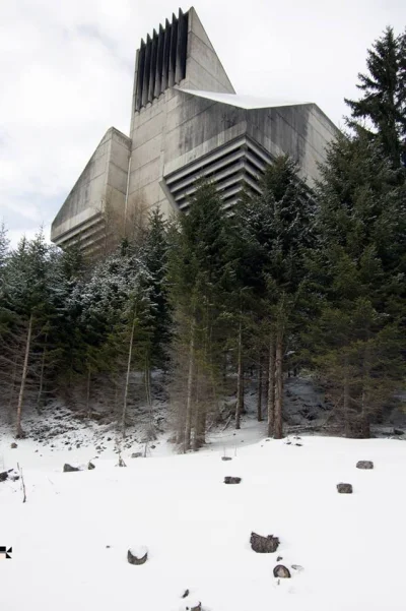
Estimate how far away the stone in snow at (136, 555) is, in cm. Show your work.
Opposite edges: (126, 556), (148, 556)
True size: about 25.0 cm
Size in the image = 148 - 126 = 22 px
Focal length: about 420 px
Distance = focal length * true size / size in the image = 420 * 25.0 / 22 = 477.3 cm
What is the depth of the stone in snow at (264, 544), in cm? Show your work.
Opposite edges: (249, 541), (279, 545)
True size: about 34.9 cm
Size in the image = sqrt((279 - 249)^2 + (545 - 541)^2) = 30 px
Distance = focal length * true size / size in the image = 420 * 34.9 / 30 = 488.6 cm
